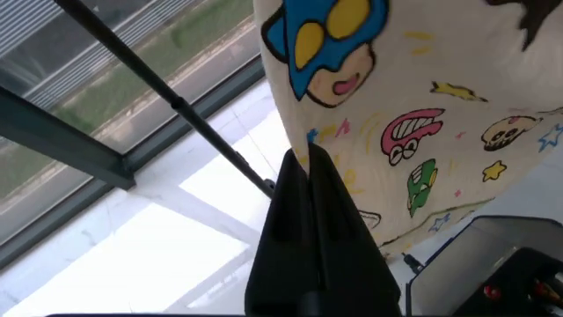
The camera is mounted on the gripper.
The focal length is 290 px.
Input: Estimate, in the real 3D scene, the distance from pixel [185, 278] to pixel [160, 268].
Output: 0.15 m
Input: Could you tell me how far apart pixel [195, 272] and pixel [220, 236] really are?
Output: 0.19 m
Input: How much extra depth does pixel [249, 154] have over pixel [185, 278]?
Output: 0.22 m
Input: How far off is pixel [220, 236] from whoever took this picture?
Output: 1.33 m
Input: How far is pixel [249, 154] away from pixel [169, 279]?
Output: 0.70 m
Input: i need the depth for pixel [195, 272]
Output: 1.29 m
